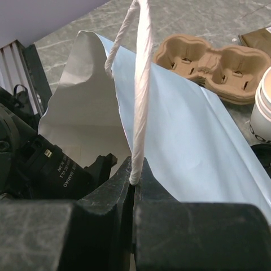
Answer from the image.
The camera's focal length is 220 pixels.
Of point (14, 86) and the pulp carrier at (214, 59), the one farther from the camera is point (14, 86).
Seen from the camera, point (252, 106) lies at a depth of 420mm.
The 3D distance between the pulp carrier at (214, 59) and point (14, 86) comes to 502mm.
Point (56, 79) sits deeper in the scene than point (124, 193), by 485mm.
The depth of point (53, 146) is 175mm.
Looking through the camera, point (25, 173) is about 154mm away.
